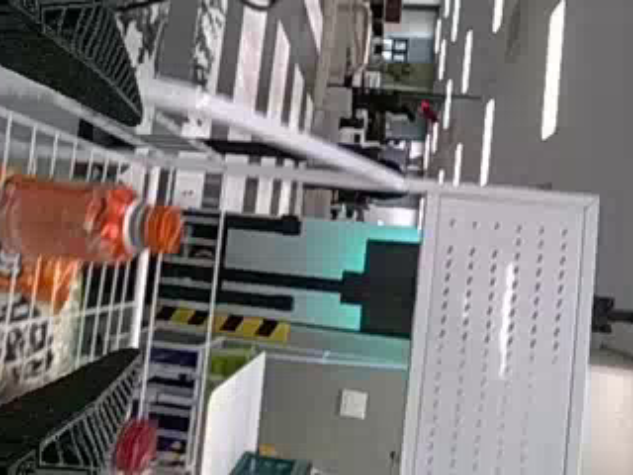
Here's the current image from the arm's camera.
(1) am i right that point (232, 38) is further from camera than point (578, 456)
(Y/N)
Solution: Y.
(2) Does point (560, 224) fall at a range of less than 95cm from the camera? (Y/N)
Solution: Y.
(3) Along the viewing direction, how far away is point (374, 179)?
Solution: 45.5cm.
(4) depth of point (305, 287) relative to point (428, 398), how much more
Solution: 96.7cm.
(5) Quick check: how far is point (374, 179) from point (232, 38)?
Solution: 317.1cm.
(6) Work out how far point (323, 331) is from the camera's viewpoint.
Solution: 222.0cm.
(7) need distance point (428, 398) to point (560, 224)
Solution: 24.9cm.
